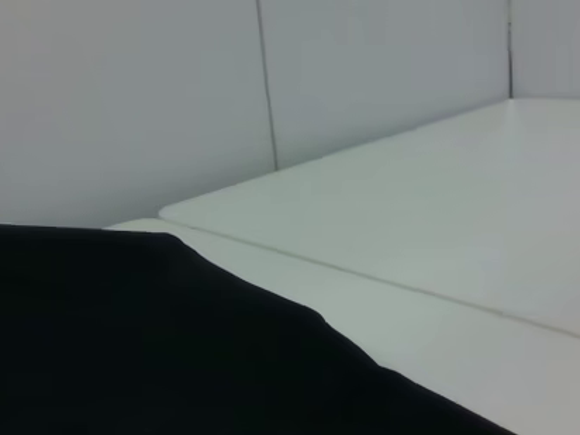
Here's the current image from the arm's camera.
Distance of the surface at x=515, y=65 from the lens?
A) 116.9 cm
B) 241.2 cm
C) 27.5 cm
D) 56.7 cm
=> A
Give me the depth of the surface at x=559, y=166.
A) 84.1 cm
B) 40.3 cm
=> A
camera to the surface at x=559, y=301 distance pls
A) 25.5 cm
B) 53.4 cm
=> B
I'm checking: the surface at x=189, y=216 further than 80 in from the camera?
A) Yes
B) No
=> B
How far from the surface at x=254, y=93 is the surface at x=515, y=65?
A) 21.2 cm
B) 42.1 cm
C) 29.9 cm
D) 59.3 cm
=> B
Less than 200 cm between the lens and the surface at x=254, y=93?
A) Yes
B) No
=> A
